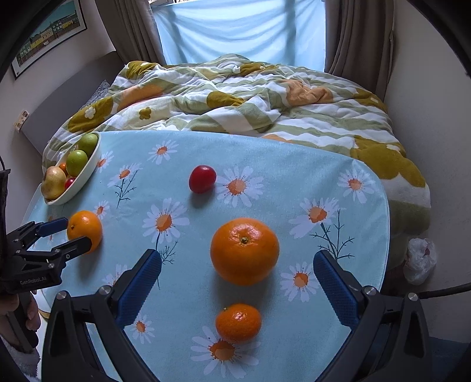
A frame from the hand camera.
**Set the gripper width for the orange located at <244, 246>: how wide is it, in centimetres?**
Probably around 5.5 centimetres.

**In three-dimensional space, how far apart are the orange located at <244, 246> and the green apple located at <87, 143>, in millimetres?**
Roughly 372 millimetres.

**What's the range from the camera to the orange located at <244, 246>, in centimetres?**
Somewhere near 13.2 centimetres.

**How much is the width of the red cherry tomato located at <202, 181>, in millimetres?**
Somewhere near 30 millimetres.

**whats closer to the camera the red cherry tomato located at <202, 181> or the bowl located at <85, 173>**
The red cherry tomato.

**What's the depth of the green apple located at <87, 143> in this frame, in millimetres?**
Roughly 265 millimetres.

